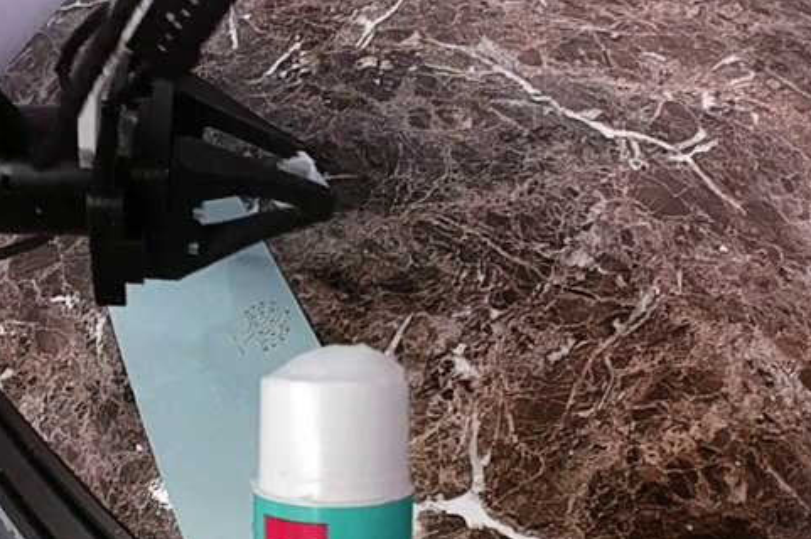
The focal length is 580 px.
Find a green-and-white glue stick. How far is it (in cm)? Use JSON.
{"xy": [332, 509], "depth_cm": 7.0}
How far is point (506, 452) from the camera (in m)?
0.246
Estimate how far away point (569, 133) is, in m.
0.298
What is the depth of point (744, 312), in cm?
22.8
